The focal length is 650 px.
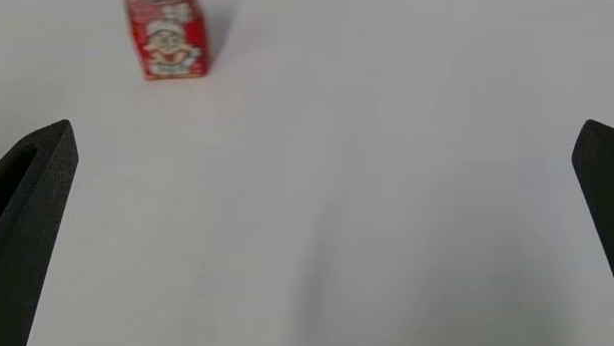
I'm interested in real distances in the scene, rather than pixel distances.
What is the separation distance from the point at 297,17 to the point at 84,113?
182 mm

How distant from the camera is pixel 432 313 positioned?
32.8 centimetres

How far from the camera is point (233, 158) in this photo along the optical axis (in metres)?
0.411

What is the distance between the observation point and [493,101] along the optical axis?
429 mm

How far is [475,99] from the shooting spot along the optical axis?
43.2cm

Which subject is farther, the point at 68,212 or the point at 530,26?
the point at 530,26

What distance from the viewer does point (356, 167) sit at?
39.9 centimetres

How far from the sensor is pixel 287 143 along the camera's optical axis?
41.6 centimetres

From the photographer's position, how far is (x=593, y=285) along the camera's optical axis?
0.334 metres

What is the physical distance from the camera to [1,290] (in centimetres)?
9.2

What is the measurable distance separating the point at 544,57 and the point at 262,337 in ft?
0.917

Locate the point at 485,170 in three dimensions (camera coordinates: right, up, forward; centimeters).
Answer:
(10.4, 0.1, 39.0)

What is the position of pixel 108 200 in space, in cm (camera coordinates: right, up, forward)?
(-12.3, -1.7, 39.4)

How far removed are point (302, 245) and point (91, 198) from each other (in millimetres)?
138

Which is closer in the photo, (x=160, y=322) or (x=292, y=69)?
(x=160, y=322)

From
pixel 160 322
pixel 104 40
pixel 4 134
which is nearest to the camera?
pixel 160 322

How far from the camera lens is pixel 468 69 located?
1.486ft

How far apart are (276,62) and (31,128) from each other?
0.593ft

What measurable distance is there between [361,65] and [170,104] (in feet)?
0.452

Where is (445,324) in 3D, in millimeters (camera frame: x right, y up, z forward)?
(67, -74, 324)

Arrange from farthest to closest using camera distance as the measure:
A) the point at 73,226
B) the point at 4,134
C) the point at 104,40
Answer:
1. the point at 104,40
2. the point at 4,134
3. the point at 73,226

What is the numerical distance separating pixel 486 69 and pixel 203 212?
0.217 meters
